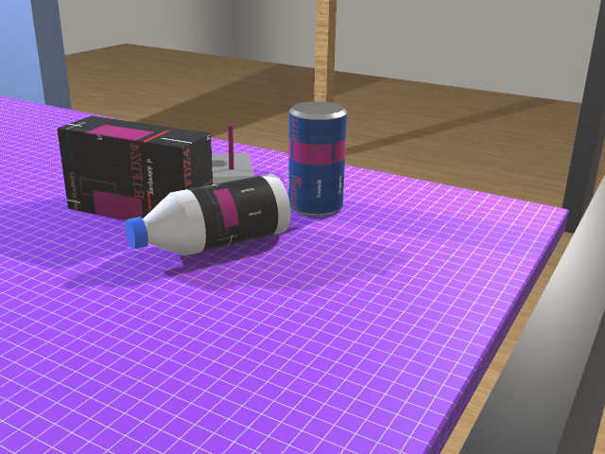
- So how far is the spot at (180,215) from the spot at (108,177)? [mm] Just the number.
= 147
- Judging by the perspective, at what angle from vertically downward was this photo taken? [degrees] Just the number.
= 66
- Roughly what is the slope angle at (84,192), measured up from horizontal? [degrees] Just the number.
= 90
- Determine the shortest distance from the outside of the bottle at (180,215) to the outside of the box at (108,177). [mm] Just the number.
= 8
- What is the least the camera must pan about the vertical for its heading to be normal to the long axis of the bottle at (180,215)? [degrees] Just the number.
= 31
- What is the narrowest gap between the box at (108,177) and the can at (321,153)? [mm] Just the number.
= 89
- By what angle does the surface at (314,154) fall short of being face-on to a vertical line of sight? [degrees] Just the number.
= 90
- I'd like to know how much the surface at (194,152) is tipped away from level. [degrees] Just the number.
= 90
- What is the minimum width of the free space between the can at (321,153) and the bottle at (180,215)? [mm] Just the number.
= 43
